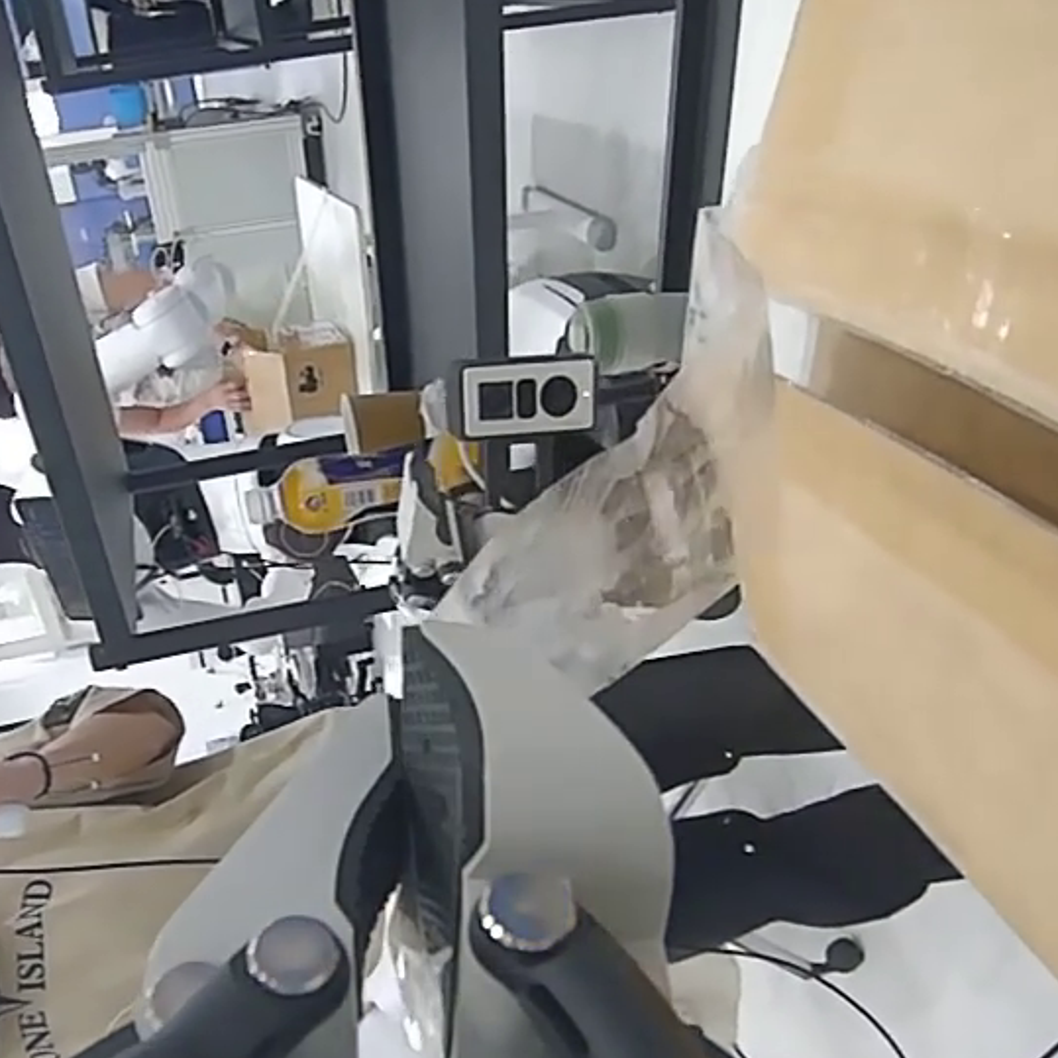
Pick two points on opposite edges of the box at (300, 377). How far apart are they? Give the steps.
Real size ≈ 20.4 cm
Edges: (248, 386), (354, 368)
Apparent size = √((354 − 248)² + (386 − 368)²) = 108 px
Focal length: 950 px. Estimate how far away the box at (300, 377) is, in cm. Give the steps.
Depth = focal length × real size ÷ apparent size = 950 × 20.4 ÷ 108 = 179.4 cm
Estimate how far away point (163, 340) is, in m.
1.443
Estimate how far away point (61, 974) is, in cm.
86.4
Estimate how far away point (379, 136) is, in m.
0.866
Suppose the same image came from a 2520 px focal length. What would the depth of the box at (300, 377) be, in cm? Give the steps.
Depth = focal length × real size ÷ apparent size = 2520 × 20.4 ÷ 108 = 476.0 cm
